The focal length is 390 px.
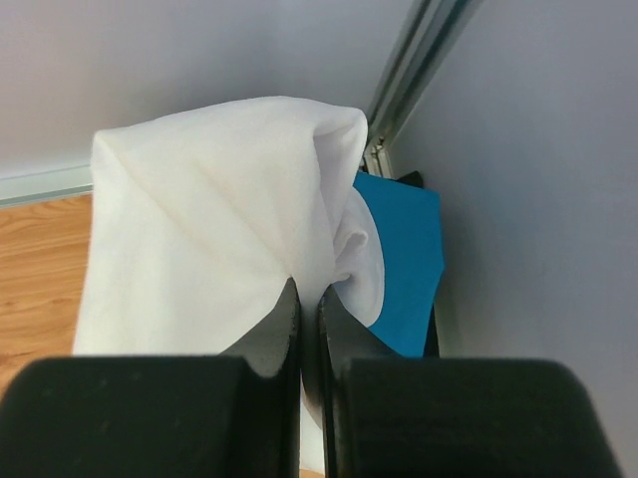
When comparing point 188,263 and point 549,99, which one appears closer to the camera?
point 188,263

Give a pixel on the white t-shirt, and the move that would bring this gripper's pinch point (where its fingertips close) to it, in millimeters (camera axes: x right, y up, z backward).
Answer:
[209,249], offset (-43, 15, -13)

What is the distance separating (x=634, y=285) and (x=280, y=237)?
6.46 inches

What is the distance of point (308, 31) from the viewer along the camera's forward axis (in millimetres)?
273

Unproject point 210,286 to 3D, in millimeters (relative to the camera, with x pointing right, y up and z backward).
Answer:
(-45, -21, -167)

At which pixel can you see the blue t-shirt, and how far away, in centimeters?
(409, 254), 27.4 centimeters

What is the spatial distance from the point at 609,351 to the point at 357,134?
0.18m

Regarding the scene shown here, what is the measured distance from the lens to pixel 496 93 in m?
0.24

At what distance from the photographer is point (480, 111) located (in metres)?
0.26

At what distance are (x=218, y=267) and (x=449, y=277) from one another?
10.07 inches

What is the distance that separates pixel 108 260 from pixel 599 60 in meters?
0.24

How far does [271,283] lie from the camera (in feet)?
0.51

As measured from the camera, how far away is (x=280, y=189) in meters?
0.14

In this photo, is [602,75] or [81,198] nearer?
[602,75]

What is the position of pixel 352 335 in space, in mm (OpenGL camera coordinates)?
(9, -23, -91)

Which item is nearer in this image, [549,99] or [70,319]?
[549,99]

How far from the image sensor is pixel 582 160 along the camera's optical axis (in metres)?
0.19

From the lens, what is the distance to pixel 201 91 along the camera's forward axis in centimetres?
31.5

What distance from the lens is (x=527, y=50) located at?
210 mm
